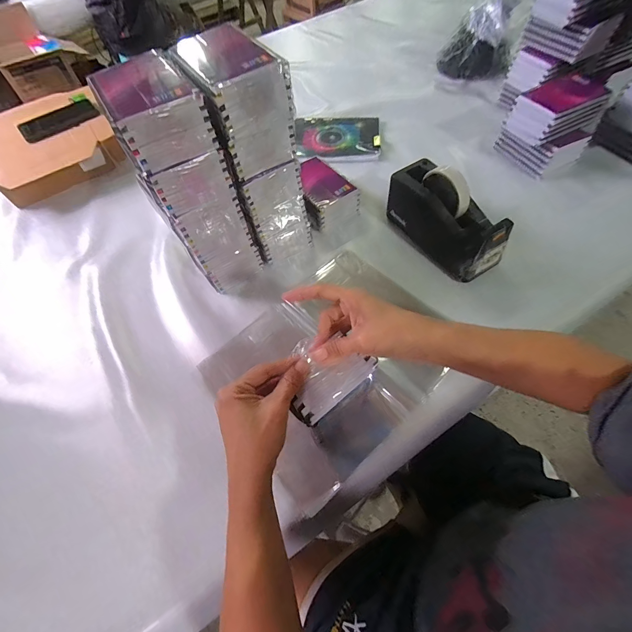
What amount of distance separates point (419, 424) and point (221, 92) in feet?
1.447

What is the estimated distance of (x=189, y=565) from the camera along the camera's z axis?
35.2 cm

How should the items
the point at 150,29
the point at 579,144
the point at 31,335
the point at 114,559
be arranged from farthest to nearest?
the point at 150,29, the point at 579,144, the point at 31,335, the point at 114,559

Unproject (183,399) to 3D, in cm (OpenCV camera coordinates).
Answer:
(-18.7, 11.8, 44.4)

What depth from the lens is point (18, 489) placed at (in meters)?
0.404

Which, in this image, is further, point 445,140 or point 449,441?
point 445,140

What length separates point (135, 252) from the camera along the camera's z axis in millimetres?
602

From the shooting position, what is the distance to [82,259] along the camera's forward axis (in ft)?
1.995

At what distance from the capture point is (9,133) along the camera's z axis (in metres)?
0.696

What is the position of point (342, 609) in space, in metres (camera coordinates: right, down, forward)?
(0.035, 0.378, 0.404)

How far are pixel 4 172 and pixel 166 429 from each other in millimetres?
664

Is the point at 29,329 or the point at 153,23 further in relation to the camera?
the point at 153,23

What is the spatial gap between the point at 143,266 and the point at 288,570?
1.737ft

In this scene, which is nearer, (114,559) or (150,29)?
(114,559)

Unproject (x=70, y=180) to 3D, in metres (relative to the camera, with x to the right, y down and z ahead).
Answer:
(-0.535, -0.295, 0.683)

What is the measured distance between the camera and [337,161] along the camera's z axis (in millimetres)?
678

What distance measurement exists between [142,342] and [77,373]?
0.100 meters

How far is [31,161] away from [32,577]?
0.745 meters

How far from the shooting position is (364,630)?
38.9 centimetres

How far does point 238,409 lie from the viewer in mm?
274

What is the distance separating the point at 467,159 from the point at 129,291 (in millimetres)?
698

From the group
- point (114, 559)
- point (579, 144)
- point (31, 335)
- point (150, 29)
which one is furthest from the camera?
point (150, 29)

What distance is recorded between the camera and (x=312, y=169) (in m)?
0.588
